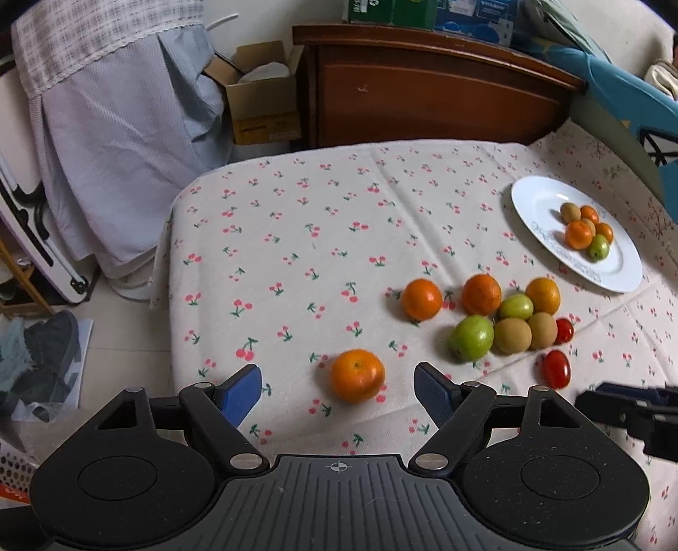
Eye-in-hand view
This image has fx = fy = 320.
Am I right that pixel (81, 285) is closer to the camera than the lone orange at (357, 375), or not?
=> nope
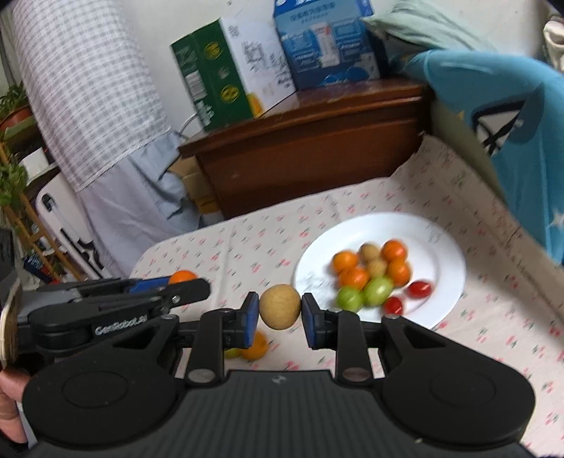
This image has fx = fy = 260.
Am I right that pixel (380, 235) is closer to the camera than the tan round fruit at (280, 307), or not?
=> nope
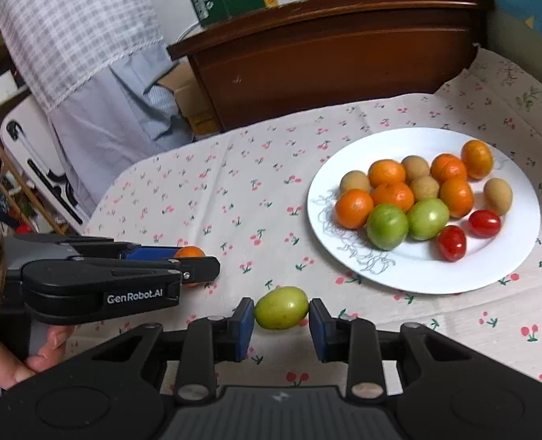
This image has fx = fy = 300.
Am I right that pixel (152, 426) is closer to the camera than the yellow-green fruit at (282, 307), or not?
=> yep
